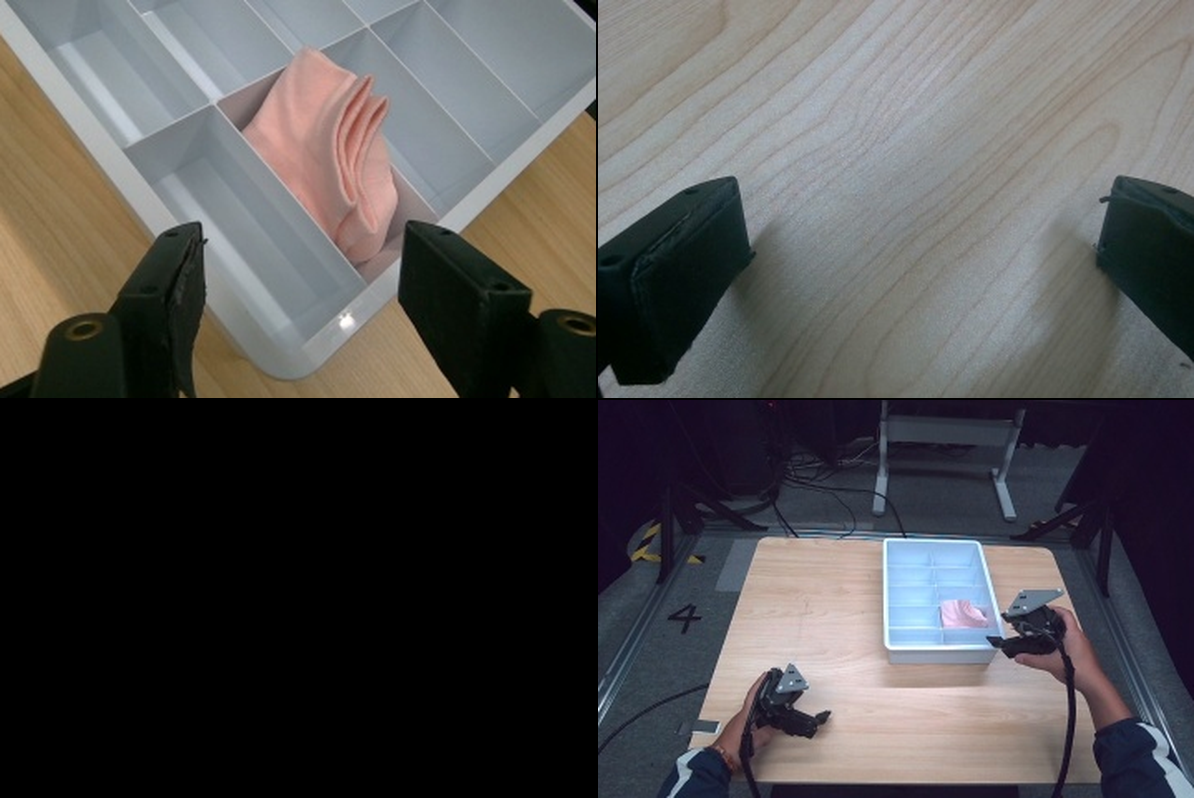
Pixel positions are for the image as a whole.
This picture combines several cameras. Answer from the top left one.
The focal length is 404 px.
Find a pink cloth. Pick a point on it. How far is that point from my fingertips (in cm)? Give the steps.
Where the fingertips would meet: pixel (301, 245), depth ≈ 11.2 cm
Pink cloth: pixel (335, 157), depth ≈ 18.3 cm
Forward = object depth − fingertip depth = 18.3 − 11.2 = 7.1 cm
Right of the fingertips ≈ 2.1 cm
Down from the fingertips ≈ -3.5 cm
Total distance = √(forward² + right² + down²) = √(7.1² + 2.1² + (-3.5)²) = 8.2 cm
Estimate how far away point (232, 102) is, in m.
0.21
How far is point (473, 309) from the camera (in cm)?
7.1
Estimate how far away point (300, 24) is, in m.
0.29
